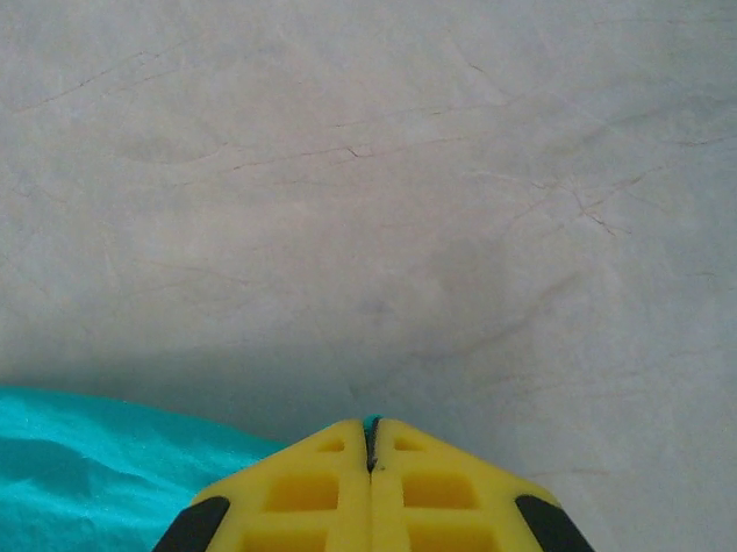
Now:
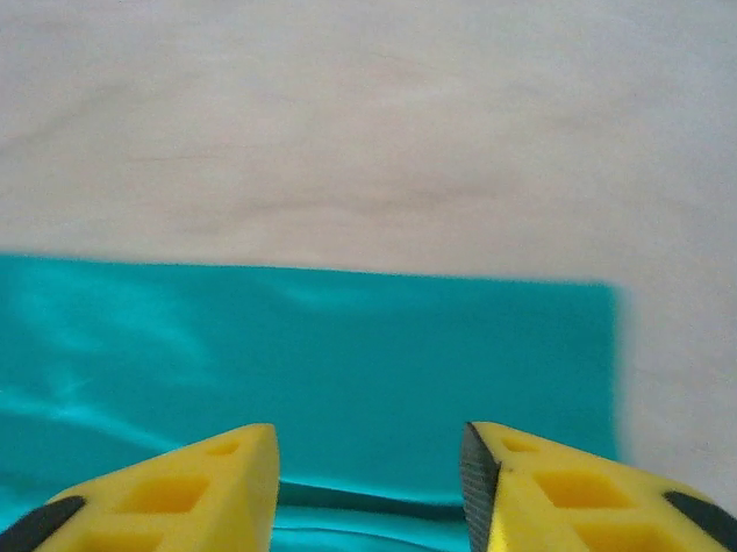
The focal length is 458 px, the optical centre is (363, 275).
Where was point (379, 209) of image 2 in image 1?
hidden
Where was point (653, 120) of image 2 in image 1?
[566, 342]
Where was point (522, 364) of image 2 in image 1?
out of view
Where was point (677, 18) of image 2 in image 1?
[587, 160]
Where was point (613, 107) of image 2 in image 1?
[507, 324]
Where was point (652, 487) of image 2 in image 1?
on the gripper
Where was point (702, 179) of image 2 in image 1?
[640, 433]
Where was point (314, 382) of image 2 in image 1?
out of view
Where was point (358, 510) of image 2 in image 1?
out of view
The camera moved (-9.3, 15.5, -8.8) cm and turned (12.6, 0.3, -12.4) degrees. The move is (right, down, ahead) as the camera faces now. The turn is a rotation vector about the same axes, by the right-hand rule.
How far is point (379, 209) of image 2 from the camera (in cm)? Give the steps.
Same point in image 1: hidden, so can't triangulate
Depth: about 25.6 cm
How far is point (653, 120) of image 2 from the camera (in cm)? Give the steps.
Same point in image 1: (566, 342)
Lens distortion: small
Corrected for the turn = (566, 342) rotated by (-12.6, -0.3, 12.4) degrees = (546, 495)
Parallax in y = 495 - 120 = 375 px
Pixels from centre = 495 - 275 = 220 px
Depth = (focal length * move down - pixels from centre * move ahead) / parallax = (458 * 15.5 - 220 * (-8.8)) / 375 = (7099 - (-1936)) / 375 = 9035 / 375 = 24.1 cm
